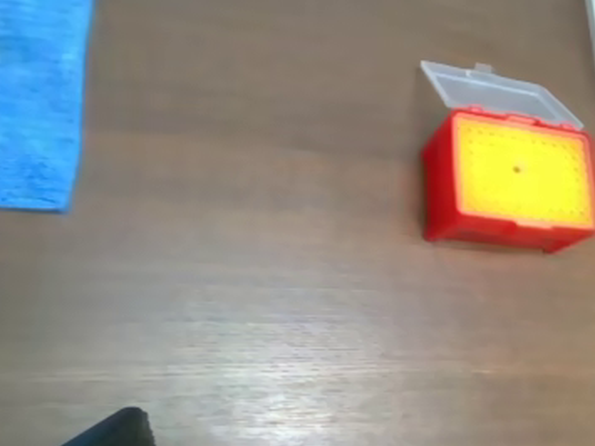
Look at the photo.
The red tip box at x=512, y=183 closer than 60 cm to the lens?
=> yes
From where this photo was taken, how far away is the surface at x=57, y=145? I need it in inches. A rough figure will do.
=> 15 in
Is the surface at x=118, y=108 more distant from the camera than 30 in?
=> no
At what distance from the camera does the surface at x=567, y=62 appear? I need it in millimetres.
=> 513 mm
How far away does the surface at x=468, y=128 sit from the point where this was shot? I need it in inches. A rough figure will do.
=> 15 in
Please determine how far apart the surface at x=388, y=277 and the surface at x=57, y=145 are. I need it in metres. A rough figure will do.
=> 0.24 m
